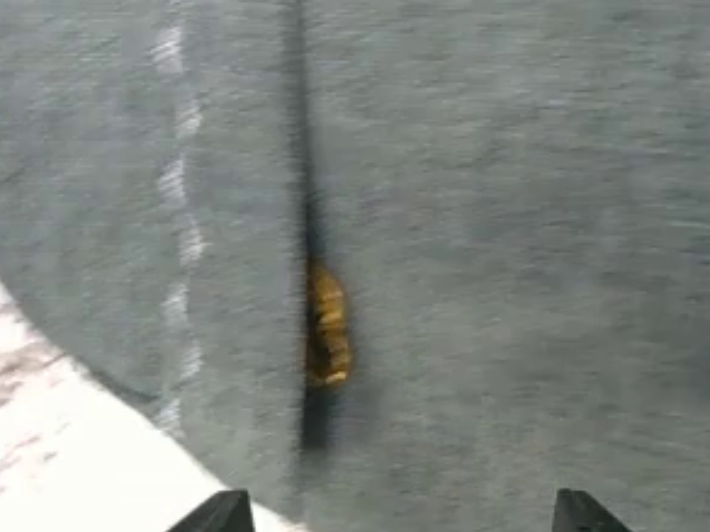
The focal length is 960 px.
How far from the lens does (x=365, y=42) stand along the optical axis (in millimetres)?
167

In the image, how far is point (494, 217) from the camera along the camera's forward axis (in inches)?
6.54

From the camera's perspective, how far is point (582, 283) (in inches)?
6.34

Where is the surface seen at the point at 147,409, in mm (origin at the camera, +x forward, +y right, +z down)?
(197, -42, 30)

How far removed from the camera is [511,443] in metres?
0.18

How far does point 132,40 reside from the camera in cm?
18.2

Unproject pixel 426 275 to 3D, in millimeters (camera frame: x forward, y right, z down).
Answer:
(179, 14, 2)

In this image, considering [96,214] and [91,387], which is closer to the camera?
[96,214]

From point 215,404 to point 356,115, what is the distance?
64 mm

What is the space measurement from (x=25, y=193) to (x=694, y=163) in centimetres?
12.7

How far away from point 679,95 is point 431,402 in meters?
0.08

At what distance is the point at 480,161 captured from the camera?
0.16m

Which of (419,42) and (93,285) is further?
(93,285)

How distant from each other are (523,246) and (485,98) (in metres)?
0.03

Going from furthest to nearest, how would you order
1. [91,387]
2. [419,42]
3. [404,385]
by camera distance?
1. [91,387]
2. [404,385]
3. [419,42]

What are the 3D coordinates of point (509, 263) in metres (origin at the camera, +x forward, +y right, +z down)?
(0.168, 0.027, 0.000)

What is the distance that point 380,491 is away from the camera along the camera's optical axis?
0.660 ft

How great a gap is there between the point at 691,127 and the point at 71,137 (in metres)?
0.12

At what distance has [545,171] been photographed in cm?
15.8

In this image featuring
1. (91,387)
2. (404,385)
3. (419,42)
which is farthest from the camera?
(91,387)

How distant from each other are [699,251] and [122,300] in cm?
11.0

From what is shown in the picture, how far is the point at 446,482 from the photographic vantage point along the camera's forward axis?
7.66 inches

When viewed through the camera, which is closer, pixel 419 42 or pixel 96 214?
pixel 419 42
